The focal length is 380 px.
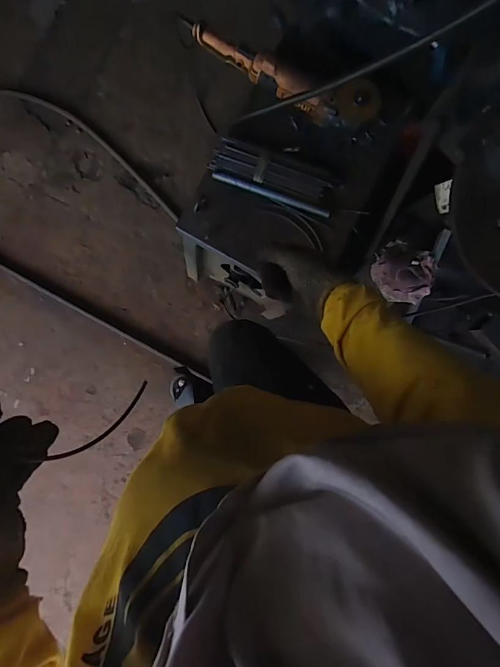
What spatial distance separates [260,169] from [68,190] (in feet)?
2.561

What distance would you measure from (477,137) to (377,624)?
0.534m

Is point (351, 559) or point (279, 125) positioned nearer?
point (351, 559)

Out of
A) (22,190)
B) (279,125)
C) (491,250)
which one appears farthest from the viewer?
(22,190)

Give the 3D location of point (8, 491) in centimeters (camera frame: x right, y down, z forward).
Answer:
(-22.1, 14.5, 34.7)

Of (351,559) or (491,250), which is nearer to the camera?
(351,559)

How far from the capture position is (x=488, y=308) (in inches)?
40.10

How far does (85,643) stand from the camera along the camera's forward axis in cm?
23.8

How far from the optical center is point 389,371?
0.382m

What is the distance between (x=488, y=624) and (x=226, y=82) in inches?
57.42

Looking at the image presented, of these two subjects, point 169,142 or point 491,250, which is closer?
point 491,250

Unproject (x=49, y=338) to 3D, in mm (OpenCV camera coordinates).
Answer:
(-662, 15, 1251)

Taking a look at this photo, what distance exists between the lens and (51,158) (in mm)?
1224

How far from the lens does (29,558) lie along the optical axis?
1.249 m

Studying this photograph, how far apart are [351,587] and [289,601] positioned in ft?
0.103

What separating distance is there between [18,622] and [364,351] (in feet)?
1.285

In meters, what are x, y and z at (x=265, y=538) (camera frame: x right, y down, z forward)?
(0.009, 0.116, 0.214)

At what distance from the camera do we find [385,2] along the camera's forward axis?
1.621ft

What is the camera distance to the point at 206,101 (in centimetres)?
128.9

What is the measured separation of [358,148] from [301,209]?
18.8cm

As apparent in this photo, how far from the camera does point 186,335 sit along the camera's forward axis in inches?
50.15

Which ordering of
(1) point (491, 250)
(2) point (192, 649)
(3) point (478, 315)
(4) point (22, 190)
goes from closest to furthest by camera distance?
(2) point (192, 649), (1) point (491, 250), (3) point (478, 315), (4) point (22, 190)

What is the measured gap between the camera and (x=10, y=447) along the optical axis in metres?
0.346
